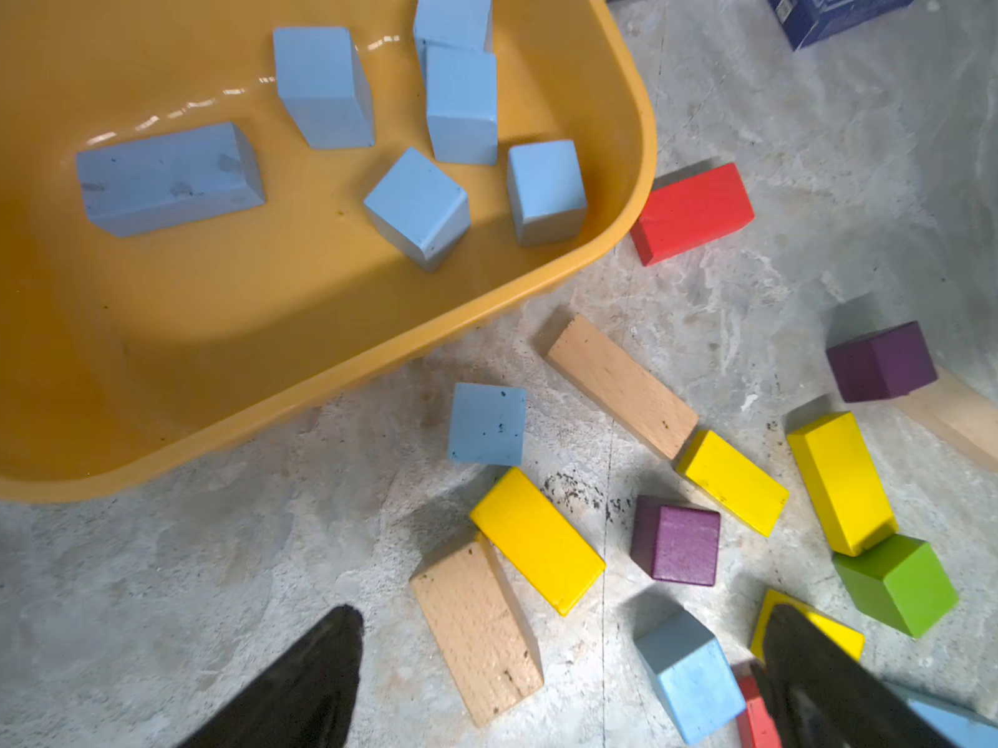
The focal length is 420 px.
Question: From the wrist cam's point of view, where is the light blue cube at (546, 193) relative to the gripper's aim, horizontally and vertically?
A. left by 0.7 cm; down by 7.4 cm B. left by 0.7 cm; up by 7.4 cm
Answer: B.

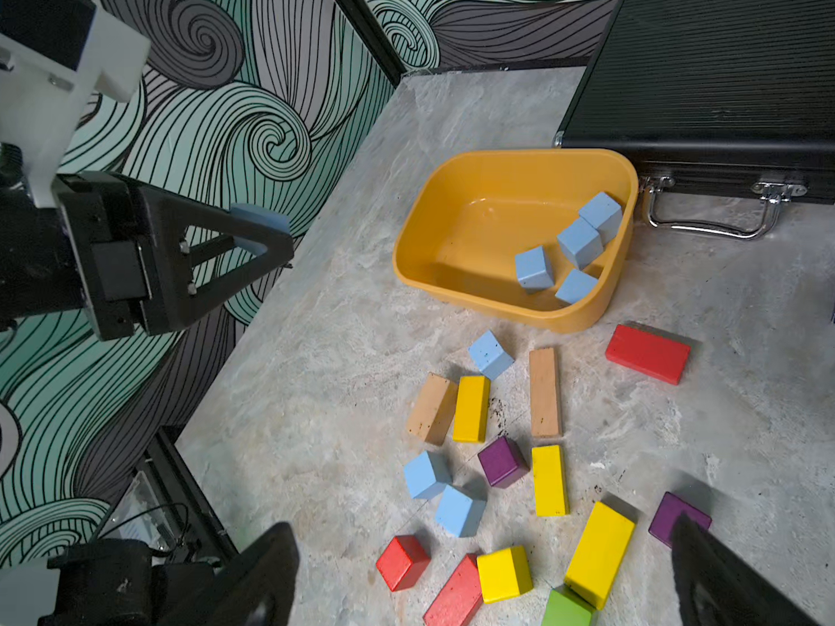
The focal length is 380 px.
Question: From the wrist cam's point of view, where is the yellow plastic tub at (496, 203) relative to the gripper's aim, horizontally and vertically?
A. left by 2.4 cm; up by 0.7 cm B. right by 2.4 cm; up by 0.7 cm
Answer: B.

